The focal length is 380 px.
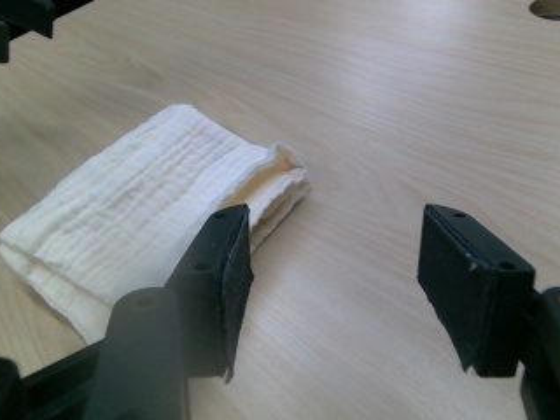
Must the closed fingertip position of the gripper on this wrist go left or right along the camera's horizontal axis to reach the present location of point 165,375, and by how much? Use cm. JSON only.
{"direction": "left", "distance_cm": 3.1}

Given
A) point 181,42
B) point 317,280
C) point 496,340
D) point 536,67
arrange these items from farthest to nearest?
1. point 181,42
2. point 536,67
3. point 317,280
4. point 496,340

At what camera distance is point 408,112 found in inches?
10.52

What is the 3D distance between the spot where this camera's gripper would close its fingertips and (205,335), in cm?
5.1

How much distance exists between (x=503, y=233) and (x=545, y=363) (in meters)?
0.148

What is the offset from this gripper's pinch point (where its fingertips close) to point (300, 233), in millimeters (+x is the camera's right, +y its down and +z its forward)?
(-4, 7, 106)

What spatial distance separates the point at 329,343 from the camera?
17.4 centimetres

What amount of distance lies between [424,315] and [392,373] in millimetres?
31

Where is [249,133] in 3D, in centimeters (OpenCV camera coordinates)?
(-2.2, -5.7, 28.6)

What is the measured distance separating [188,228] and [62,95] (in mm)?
262

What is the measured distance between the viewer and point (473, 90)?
10.64 inches

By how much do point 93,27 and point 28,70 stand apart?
101 millimetres

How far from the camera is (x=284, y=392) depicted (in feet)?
0.539

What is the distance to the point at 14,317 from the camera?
0.719ft

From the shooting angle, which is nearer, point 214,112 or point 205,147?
point 205,147

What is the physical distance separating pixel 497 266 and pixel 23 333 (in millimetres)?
235

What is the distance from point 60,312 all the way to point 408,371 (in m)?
0.175

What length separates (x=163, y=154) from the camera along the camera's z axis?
0.797 ft

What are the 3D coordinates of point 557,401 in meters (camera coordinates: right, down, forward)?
(0.045, 0.031, 0.059)

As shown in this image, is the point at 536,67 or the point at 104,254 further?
the point at 536,67

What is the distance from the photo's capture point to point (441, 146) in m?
0.240

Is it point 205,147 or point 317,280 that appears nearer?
point 317,280

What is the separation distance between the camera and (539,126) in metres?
0.234

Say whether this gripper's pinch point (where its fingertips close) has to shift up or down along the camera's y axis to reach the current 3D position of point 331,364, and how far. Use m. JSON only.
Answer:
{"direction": "down", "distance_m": 0.062}

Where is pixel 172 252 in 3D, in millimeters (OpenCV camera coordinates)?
(-59, 24, 214)

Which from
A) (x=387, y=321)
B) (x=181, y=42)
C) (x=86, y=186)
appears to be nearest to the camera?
(x=387, y=321)

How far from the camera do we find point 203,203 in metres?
0.226
